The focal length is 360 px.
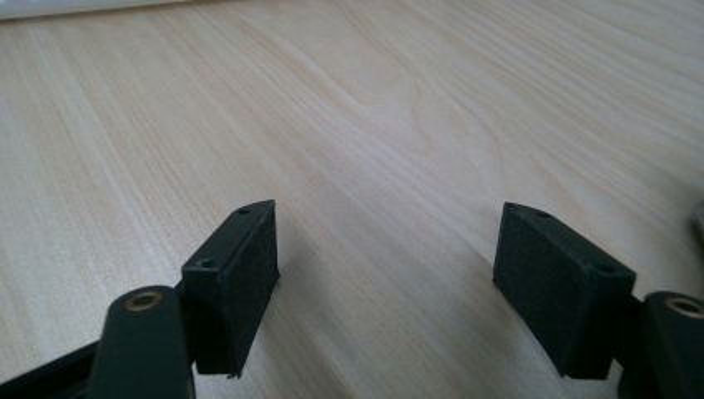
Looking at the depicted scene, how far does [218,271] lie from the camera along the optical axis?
0.201 feet

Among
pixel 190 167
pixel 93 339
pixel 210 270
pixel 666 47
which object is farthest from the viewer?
pixel 666 47

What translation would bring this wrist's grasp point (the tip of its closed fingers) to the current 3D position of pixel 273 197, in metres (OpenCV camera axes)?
(-0.035, -0.007, 0.008)

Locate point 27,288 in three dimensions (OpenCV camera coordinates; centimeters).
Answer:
(-9.5, 2.6, 10.5)

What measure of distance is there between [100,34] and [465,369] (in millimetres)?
202

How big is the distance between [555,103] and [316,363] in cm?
12.9

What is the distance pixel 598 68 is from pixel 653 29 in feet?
0.142

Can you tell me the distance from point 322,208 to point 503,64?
0.336 ft

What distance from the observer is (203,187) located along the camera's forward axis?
0.403 feet

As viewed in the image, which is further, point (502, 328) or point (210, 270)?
point (502, 328)

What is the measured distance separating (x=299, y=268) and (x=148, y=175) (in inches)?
2.55

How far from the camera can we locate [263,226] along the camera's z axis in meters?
0.081

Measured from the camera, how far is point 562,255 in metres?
0.067

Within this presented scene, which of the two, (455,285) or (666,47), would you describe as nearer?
(455,285)

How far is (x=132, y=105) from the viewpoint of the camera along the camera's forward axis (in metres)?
0.142

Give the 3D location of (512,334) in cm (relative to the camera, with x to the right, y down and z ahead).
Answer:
(4.4, 3.7, 9.8)

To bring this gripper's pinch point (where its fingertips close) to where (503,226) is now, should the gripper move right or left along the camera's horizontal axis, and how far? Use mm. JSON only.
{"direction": "right", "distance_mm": 28}

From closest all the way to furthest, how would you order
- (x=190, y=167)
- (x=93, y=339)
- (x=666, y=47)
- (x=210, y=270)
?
(x=210, y=270), (x=93, y=339), (x=190, y=167), (x=666, y=47)

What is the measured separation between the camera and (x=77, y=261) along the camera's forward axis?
109mm

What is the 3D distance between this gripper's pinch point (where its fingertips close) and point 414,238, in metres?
0.012

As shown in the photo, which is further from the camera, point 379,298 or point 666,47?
point 666,47

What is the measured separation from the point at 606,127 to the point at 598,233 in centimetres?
4.8

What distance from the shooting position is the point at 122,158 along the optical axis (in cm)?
12.9

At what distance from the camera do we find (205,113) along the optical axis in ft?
0.459

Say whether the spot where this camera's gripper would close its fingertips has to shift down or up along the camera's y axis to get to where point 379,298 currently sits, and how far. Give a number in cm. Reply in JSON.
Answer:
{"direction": "down", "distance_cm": 2.2}

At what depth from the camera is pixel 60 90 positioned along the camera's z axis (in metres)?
0.147

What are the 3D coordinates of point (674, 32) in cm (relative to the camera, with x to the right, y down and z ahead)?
(14.7, -7.6, 16.4)
